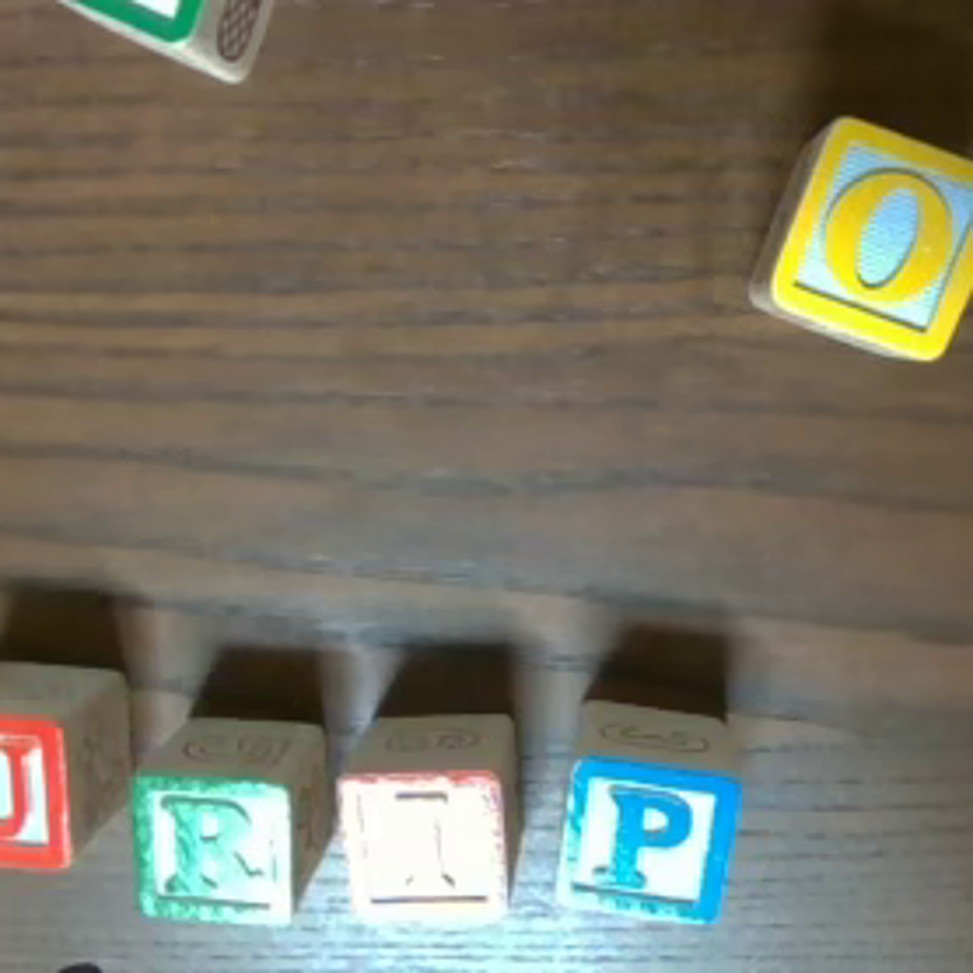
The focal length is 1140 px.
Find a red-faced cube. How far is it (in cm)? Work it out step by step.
Position in the image: (22, 736)
Endpoints: (21, 666), (21, 866)
Size in pixels = 866 − 666 = 200 px
Real size ≈ 4.0 cm
Depth = focal length × real size / size in pixels = 1140 × 4.0 / 200 = 22.8 cm
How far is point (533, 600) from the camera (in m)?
0.23
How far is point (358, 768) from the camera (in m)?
0.21
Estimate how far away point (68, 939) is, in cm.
25.4
